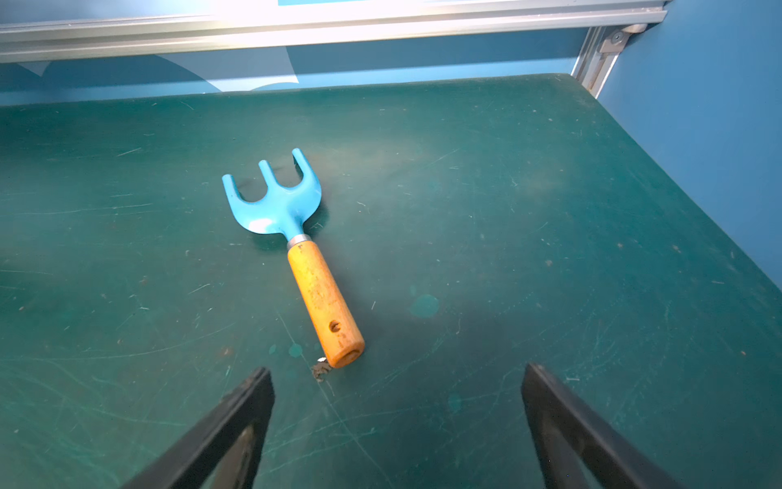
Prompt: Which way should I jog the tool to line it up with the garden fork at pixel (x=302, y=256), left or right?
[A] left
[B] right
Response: [A] left

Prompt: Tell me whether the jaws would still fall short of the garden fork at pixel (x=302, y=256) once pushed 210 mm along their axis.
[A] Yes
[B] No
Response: [B] No

